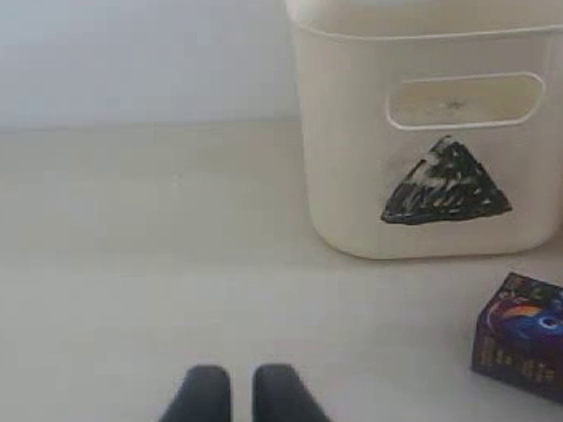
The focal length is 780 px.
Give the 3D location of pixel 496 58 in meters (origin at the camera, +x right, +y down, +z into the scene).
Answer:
(0.108, -0.076, 0.406)

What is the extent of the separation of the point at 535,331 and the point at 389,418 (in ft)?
0.259

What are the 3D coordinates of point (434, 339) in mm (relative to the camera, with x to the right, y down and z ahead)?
(82, 69, 424)

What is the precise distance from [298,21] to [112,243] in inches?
7.89

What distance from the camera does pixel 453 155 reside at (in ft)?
1.449

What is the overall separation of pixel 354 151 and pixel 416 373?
127 mm

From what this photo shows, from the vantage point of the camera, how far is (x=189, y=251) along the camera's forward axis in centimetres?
51.6

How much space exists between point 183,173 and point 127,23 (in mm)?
144

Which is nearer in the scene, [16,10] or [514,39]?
[514,39]

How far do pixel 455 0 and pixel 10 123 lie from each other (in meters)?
0.398

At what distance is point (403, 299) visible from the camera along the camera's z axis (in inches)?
17.98

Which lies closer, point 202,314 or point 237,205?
point 202,314

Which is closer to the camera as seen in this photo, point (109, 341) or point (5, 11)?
point (109, 341)

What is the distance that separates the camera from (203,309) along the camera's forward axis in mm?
460

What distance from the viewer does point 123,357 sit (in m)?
0.426

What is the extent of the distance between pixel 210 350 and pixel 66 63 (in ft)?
1.171

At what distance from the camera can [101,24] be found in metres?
0.662

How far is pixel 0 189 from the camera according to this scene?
0.609 metres

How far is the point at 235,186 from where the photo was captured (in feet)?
1.948

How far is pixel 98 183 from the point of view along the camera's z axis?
2.006ft

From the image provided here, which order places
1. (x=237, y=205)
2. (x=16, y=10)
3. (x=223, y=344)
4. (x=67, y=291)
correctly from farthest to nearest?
(x=16, y=10) > (x=237, y=205) > (x=67, y=291) > (x=223, y=344)

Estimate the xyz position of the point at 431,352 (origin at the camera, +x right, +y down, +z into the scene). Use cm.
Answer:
(7.8, 7.4, 41.5)

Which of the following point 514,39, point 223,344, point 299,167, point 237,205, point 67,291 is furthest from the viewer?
point 299,167
